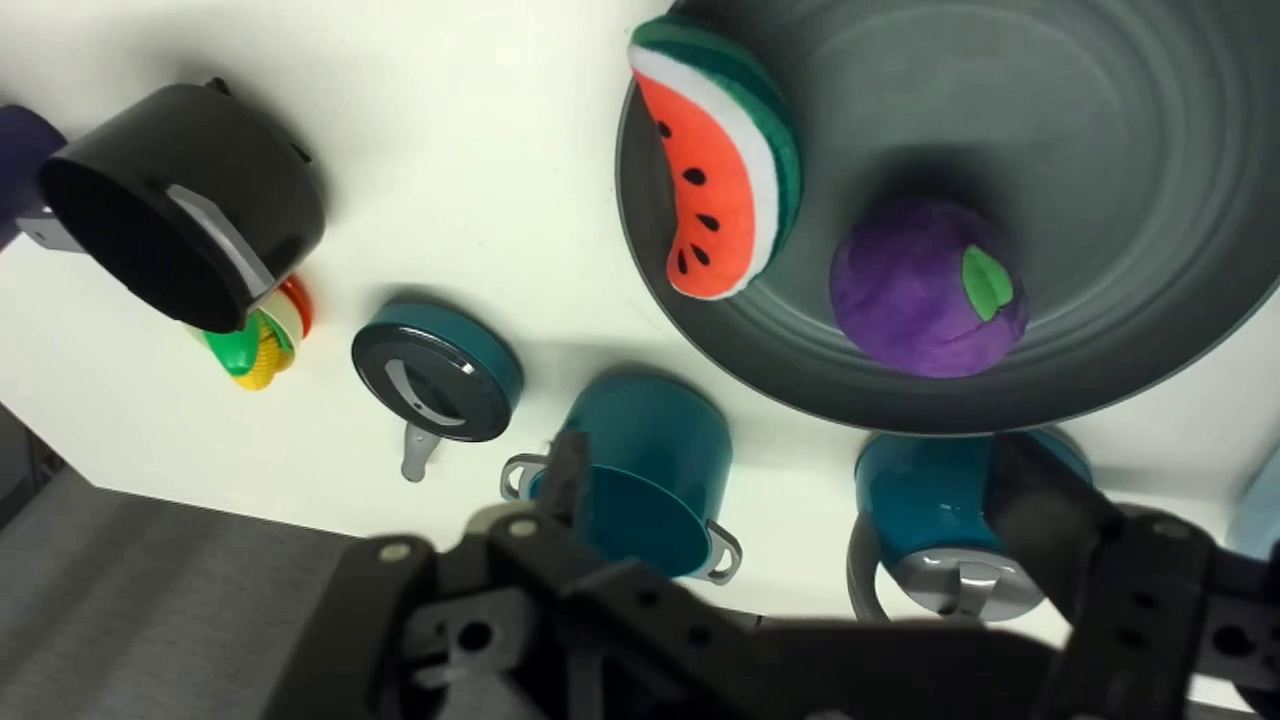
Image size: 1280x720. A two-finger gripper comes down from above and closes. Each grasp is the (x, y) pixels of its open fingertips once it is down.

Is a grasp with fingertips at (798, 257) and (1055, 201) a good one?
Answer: No

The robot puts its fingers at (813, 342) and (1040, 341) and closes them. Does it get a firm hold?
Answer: No

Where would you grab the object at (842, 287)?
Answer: [[814, 282], [1048, 293]]

